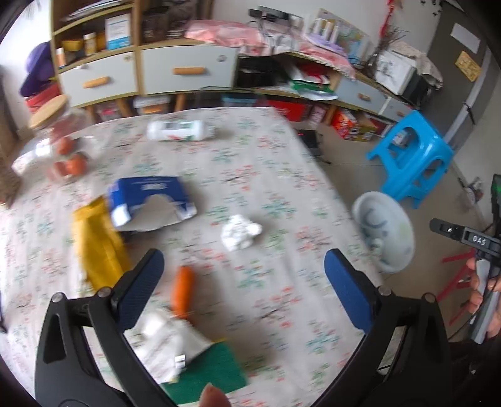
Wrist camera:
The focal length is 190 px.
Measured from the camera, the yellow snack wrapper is 16.5 cm away.
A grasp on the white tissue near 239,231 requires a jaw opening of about 4.1 cm.
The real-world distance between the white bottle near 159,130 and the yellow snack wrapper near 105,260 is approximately 22.5 cm.
